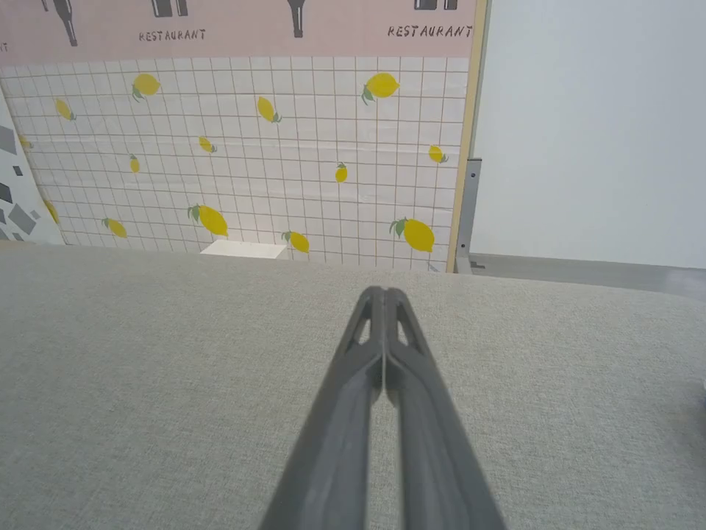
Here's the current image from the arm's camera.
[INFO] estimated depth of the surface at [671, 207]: 36.1in
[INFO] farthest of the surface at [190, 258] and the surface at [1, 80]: The surface at [1, 80]
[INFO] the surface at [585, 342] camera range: 12.7in
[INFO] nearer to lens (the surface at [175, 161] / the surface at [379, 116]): The surface at [379, 116]
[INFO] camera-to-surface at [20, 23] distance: 35.2in
